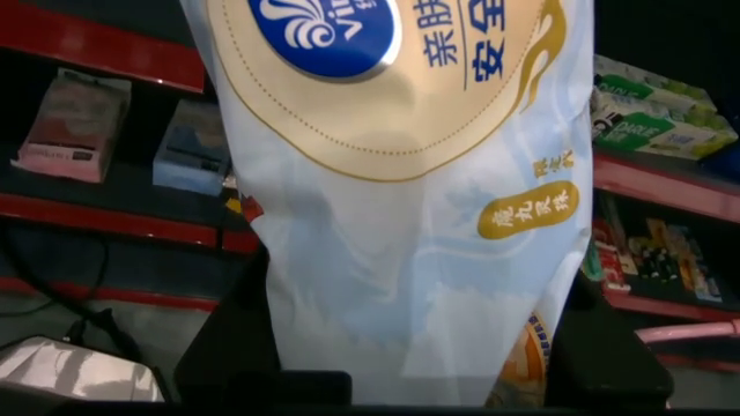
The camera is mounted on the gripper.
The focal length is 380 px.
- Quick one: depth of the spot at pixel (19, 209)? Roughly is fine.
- 25 inches.
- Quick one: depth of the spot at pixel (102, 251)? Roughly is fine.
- 38 inches.
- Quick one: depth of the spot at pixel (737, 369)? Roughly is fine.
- 55 inches.
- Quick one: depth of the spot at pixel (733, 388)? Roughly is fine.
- 57 inches.
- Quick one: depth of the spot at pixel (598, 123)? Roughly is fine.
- 16 inches.
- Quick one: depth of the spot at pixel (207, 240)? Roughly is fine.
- 28 inches.
